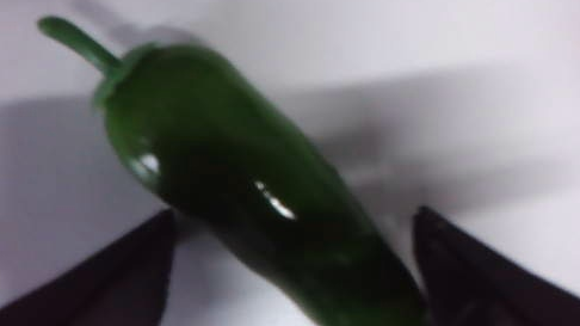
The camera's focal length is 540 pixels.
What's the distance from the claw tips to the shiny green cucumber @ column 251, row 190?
2.0 centimeters
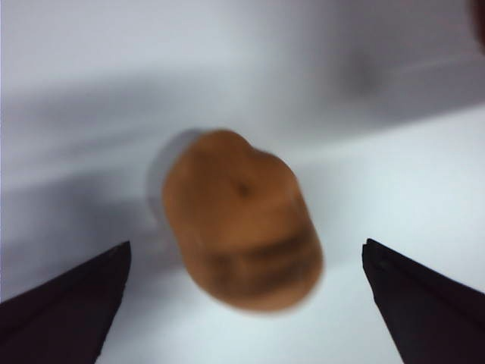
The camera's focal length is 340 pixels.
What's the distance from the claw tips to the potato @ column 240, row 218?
3.1 centimeters
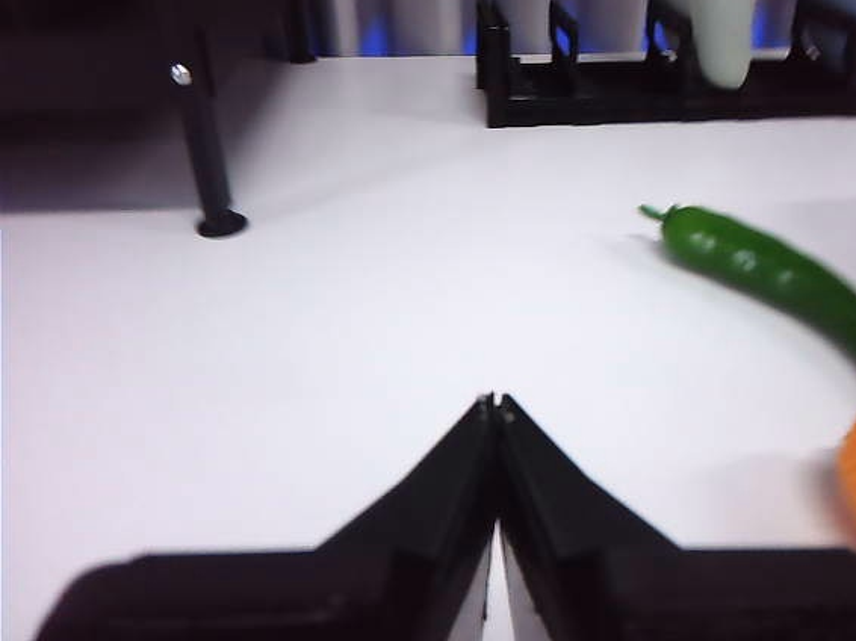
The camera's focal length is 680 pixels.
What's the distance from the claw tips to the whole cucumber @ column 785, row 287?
24.6 centimeters
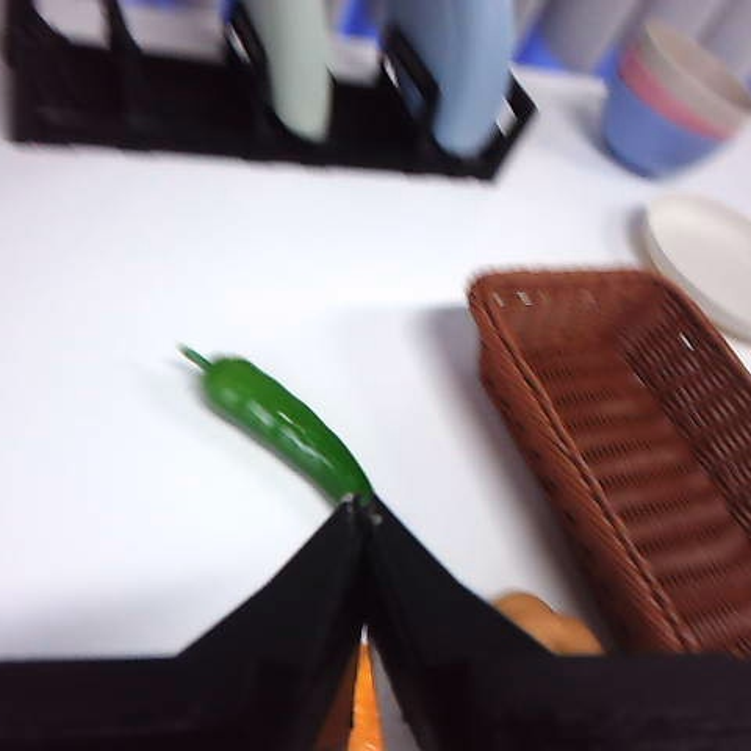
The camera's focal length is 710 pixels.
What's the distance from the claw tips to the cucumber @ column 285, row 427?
24.0 centimeters
